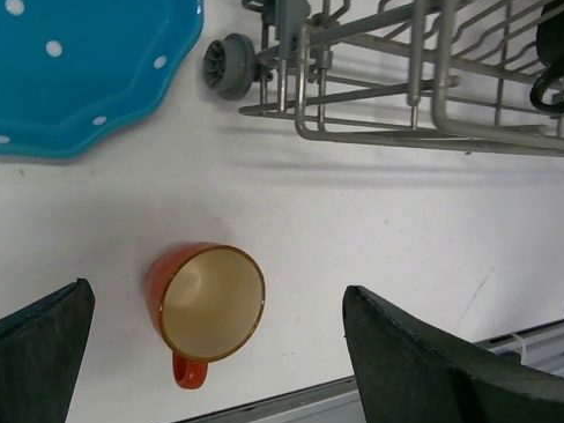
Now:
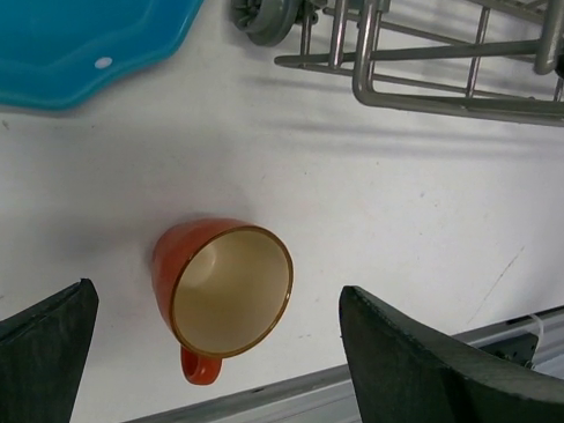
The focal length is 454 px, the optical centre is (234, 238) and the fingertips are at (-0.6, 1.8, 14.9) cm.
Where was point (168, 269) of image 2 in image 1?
[156, 285]
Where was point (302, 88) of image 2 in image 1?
[267, 133]
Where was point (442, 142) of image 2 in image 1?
[399, 174]
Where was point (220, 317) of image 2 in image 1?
[205, 328]
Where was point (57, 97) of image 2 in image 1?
[63, 148]
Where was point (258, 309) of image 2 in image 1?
[237, 318]
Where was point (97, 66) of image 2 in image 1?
[95, 123]
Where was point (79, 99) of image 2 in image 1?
[80, 150]
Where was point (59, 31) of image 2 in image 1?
[64, 98]
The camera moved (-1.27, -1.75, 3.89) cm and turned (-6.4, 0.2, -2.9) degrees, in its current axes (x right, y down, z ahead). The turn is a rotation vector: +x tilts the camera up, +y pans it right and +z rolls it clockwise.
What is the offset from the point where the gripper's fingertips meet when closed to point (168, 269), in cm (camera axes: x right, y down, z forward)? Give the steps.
In image 1: (156, 285)
Lens distortion: small
Without the rotation = (156, 285) rotated by (6.4, -0.2, 2.9) degrees = (154, 230)
Disparity in y = 230 - 269 = -39 px
Pixels from centre = 230 - 238 = -8 px
Depth = (focal length · move down - pixels from centre · move ahead) / disparity = (454 · (-1.75) - (-8) · 3.89) / (-39) = (-794.5 - (-31.12)) / (-39) = -763.38 / (-39) = 19.6 cm
Right of the camera = (x - centre x) · depth / focal length = (168 - 234) · 19.6 / 454 = -2.8 cm
Down from the camera = (y - centre y) · depth / focal length = (269 - 238) · 19.6 / 454 = 1.3 cm
Offset = (right, down, depth) - fingertips = (-2.8, 1.3, 19.6) - (-0.6, 1.8, 14.9) = (-2.2, -0.5, 4.7) cm
Between the fingers? no
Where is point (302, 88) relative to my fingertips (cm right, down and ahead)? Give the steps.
In image 1: (267, 133)
Lens distortion: small
Without the rotation = (267, 133) rotated by (6.4, -0.2, 2.9) degrees = (273, 80)
Disparity in x = 273 - 302 = -29 px
Pixels from centre = 273 - 234 = 39 px
Depth = (focal length · move right - pixels from centre · move ahead) / disparity = (454 · (-1.27) - 39 · 3.89) / (-29) = (-576.58 - 151.71) / (-29) = -728.29 / (-29) = 25.1 cm
Right of the camera = (x - centre x) · depth / focal length = (302 - 234) · 25.1 / 454 = 3.8 cm
Down from the camera = (y - centre y) · depth / focal length = (88 - 238) · 25.1 / 454 = -8.3 cm
Offset = (right, down, depth) - fingertips = (3.8, -8.3, 25.1) - (-0.6, 1.8, 14.9) = (4.4, -10.1, 10.2) cm
Between the fingers? no
